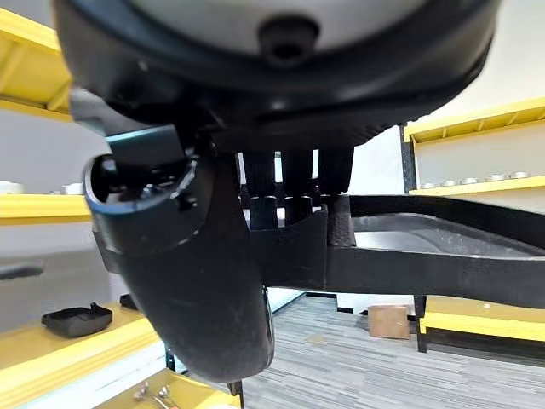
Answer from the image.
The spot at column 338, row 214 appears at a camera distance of 100 mm.
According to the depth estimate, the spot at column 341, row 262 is 89 mm from the camera.
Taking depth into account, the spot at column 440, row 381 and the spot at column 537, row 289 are 1515 mm apart.
